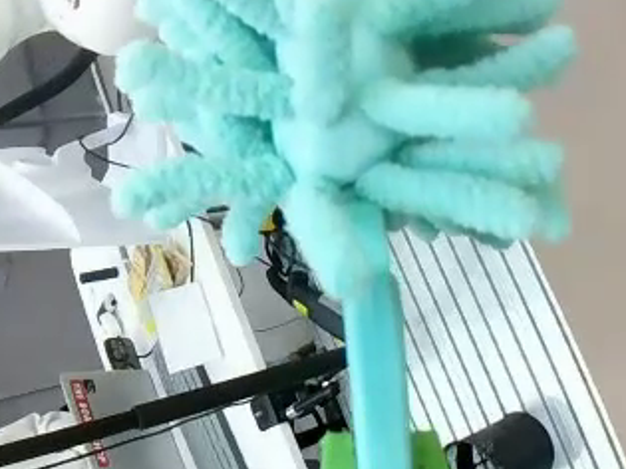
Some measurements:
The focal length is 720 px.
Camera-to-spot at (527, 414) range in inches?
about 28.7 inches
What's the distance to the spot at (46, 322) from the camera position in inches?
about 108.5 inches
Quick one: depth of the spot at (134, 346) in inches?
about 49.4 inches
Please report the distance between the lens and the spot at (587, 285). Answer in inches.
about 19.7 inches
